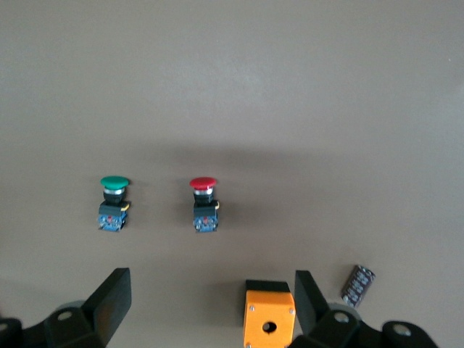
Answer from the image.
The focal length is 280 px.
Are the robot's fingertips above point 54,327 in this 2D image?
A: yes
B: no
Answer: A: yes
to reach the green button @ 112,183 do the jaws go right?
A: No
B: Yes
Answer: A: No
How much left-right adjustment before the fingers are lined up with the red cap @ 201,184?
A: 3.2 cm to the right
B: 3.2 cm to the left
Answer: B: 3.2 cm to the left
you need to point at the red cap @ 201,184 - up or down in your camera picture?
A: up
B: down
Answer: A: up
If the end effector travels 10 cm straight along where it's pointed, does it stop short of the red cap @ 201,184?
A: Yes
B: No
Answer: A: Yes
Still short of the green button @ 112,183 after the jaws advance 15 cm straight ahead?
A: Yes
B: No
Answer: A: Yes
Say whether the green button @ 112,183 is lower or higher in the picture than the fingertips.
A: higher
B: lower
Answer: A: higher
